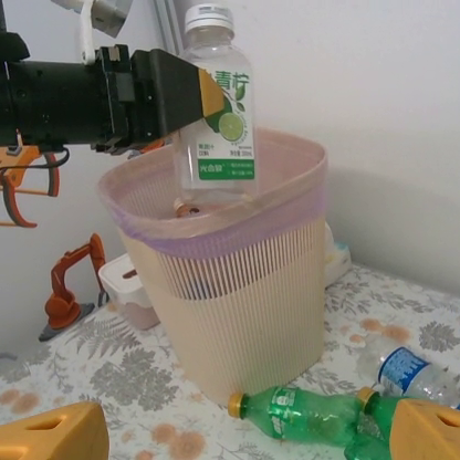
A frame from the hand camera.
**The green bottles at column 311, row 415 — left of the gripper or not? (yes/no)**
No

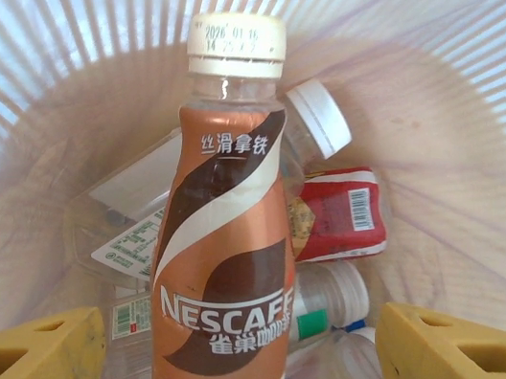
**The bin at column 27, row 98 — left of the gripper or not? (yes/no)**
Yes

